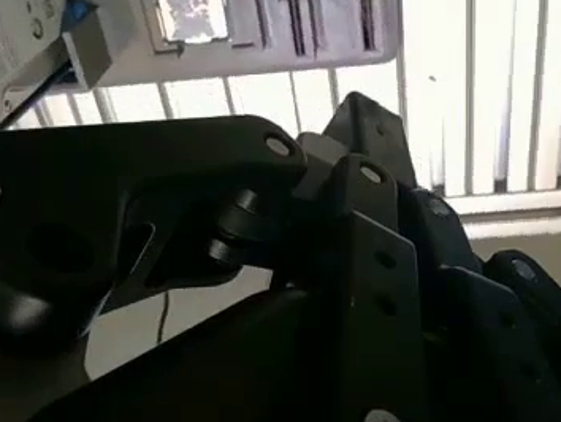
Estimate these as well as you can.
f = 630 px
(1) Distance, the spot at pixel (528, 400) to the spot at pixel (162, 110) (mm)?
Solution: 334 millimeters or so.
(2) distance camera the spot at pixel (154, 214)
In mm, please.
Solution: Approximately 95 millimeters.
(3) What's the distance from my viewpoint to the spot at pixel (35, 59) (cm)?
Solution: Maybe 30.1 centimeters.
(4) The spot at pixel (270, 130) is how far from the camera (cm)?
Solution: 11.5 centimeters or so.
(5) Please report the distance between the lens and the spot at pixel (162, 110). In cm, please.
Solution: Maybe 38.2 centimeters.
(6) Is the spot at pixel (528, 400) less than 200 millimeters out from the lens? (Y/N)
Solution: Y.
